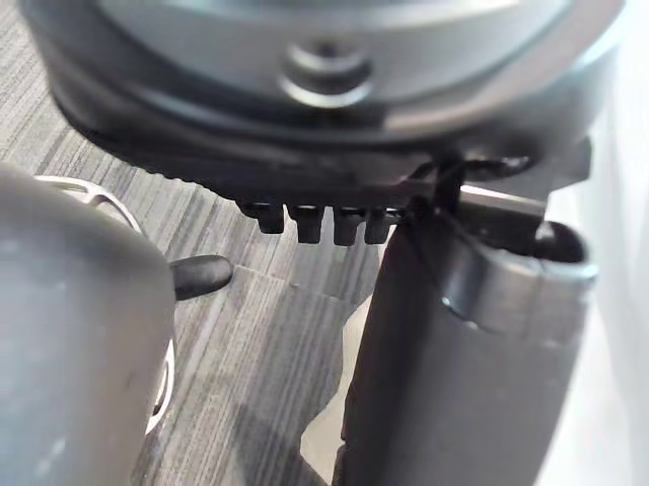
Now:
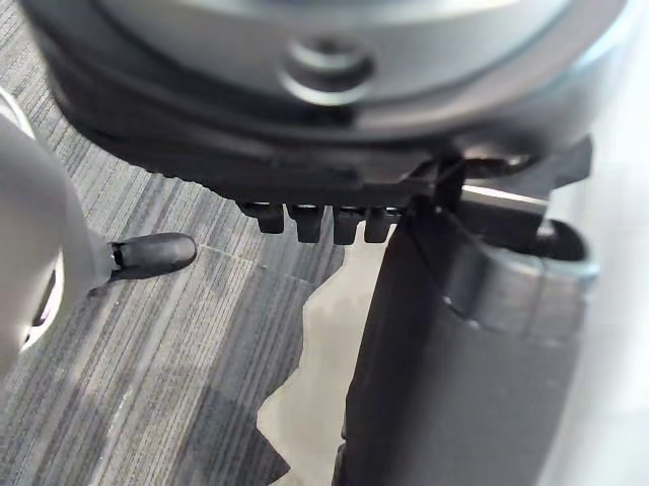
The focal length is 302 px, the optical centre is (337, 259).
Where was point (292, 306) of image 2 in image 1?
[324, 324]
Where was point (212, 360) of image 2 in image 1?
[249, 379]
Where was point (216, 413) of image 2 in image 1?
[254, 432]
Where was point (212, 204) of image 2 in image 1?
[245, 225]
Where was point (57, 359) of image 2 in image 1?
hidden
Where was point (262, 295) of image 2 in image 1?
[294, 313]
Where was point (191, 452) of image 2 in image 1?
[230, 471]
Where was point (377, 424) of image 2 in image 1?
on the gripper
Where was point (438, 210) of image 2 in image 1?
on the gripper
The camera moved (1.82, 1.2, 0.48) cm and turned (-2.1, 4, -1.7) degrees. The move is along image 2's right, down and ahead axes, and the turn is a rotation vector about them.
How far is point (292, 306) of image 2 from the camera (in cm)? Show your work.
Match in image 1: (324, 324)
Lens distortion: small
Without the rotation = (324, 324) rotated by (2.1, -4, 1.7) degrees = (301, 312)
Parallax in x = 301 - 292 = 9 px, too small to triangulate
Depth by eye: about 60.8 cm
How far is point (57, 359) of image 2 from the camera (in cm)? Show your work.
Match in image 1: hidden, so can't triangulate
Depth by eye: about 47.2 cm
